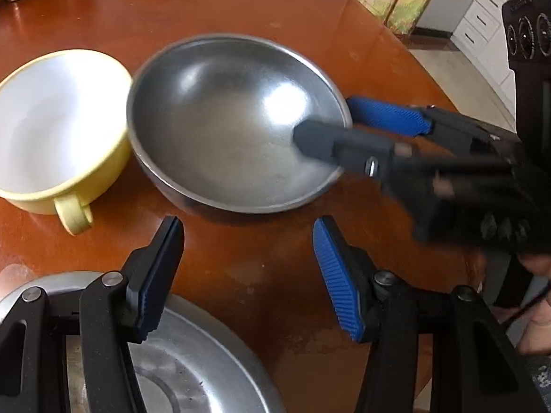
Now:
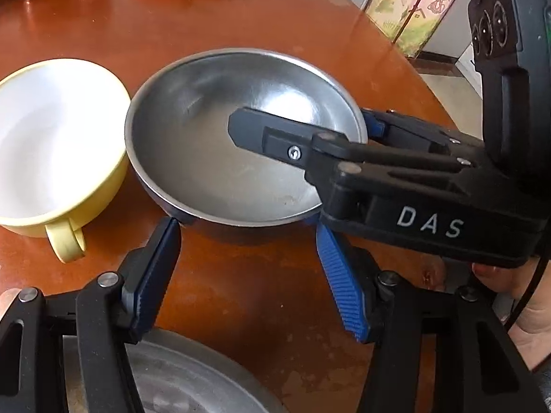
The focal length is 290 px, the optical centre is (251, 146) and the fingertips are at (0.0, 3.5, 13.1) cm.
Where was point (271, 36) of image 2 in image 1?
[253, 18]
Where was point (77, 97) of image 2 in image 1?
[82, 82]
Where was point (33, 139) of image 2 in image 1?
[42, 124]
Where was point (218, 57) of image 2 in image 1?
[202, 44]
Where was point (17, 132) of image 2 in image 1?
[28, 119]
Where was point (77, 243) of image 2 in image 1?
[85, 216]
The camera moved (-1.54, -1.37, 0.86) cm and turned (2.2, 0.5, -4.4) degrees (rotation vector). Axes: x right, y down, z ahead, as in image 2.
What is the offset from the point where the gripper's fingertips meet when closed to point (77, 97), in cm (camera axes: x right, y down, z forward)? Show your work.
Same point in image 1: (82, 82)
Lens distortion: too large to triangulate
Estimated depth ≈ 16.2 cm
Right of the camera ≈ -11.2 cm
Down from the camera ≈ -3.2 cm
From the fingertips = (right, down, depth) − fingertips = (-11.2, -3.2, 16.2) − (0.0, 3.5, 13.1) = (-11.2, -6.7, 3.1) cm
Would the fingertips close on that exact spot? no
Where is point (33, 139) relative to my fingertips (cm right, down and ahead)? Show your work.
Same point in image 1: (42, 124)
Lens distortion: too large to triangulate
Estimated depth ≈ 15.3 cm
Right of the camera ≈ -14.4 cm
Down from the camera ≈ -0.5 cm
From the fingertips = (right, down, depth) − fingertips = (-14.4, -0.5, 15.3) − (0.0, 3.5, 13.1) = (-14.4, -4.0, 2.2) cm
Would the fingertips close on that exact spot? no
